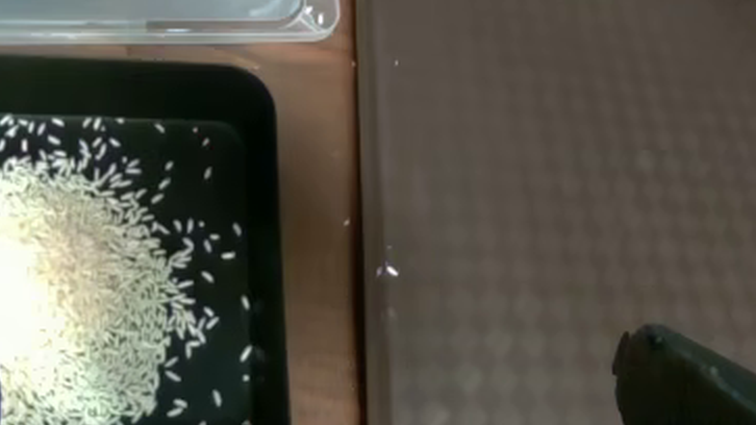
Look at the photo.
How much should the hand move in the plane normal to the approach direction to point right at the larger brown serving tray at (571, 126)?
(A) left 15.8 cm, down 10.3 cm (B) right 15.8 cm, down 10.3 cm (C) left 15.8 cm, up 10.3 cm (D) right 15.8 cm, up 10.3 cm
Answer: B
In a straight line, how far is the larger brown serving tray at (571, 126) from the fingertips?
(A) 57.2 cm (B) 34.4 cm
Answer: B
